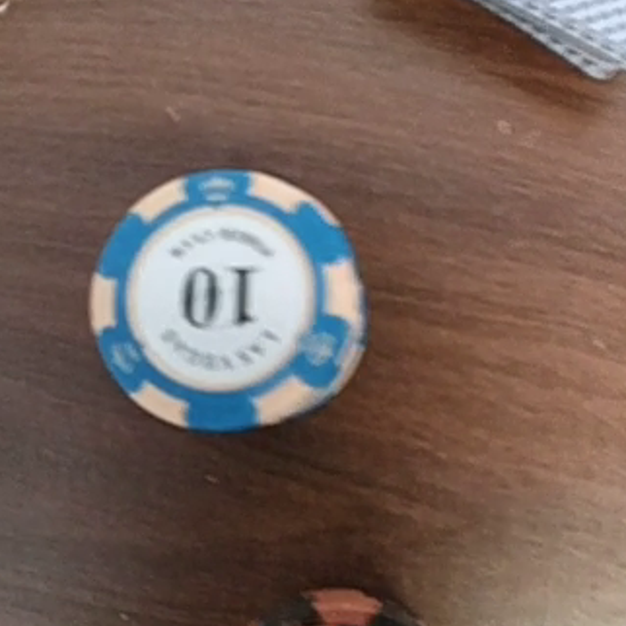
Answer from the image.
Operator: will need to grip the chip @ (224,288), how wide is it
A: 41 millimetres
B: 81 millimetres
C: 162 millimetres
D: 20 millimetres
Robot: A
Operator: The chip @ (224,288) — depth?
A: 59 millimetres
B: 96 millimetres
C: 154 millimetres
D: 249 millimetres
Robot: B
